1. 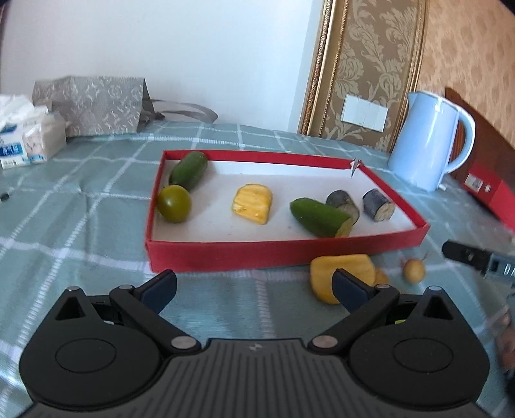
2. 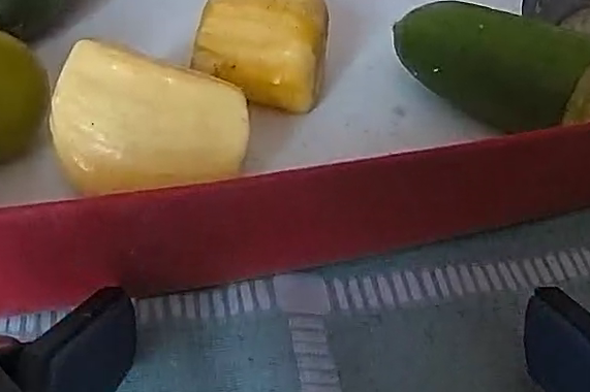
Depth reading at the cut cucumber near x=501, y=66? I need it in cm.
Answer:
Approx. 21.1 centimetres
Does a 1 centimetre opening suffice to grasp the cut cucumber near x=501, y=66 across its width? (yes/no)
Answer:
No
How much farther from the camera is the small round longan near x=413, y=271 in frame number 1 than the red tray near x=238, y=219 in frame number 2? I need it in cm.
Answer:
4.5 centimetres
